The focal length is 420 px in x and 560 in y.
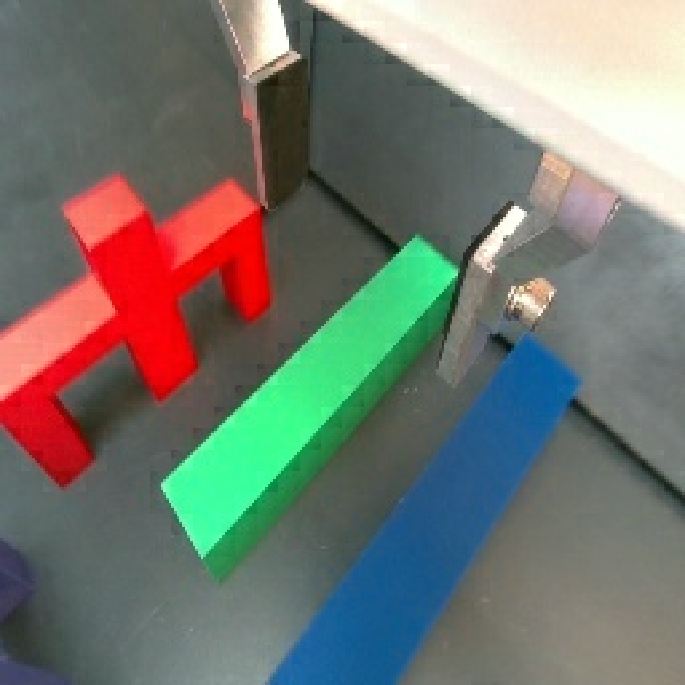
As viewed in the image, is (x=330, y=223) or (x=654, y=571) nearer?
(x=654, y=571)

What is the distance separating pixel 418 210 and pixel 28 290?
0.27m

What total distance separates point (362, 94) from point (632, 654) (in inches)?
12.71

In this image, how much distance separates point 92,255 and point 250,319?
0.12 meters

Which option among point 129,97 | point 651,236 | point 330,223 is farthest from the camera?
point 330,223

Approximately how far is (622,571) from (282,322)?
0.760 ft

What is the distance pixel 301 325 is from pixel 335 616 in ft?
0.52

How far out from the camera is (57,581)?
216 millimetres

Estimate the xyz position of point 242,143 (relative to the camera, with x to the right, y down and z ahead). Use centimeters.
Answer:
(-7.5, -12.3, 33.9)

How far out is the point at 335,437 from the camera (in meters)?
0.24

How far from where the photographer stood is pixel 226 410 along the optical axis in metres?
0.27

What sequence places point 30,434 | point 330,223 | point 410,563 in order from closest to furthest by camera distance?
point 410,563 → point 30,434 → point 330,223

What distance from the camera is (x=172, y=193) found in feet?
1.02

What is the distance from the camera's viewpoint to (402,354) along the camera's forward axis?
0.870 feet

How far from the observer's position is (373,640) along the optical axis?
17.3 cm

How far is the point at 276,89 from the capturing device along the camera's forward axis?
13.6 cm

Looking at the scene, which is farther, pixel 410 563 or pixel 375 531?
pixel 375 531

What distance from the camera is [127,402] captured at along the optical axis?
267mm

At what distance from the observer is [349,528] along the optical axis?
0.23 m

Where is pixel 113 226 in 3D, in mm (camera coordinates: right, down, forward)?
(-104, -42, 196)

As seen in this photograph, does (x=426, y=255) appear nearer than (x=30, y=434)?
No

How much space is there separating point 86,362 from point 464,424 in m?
0.20

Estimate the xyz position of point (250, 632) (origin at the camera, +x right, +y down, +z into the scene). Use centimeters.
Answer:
(-4.2, 10.7, 20.7)
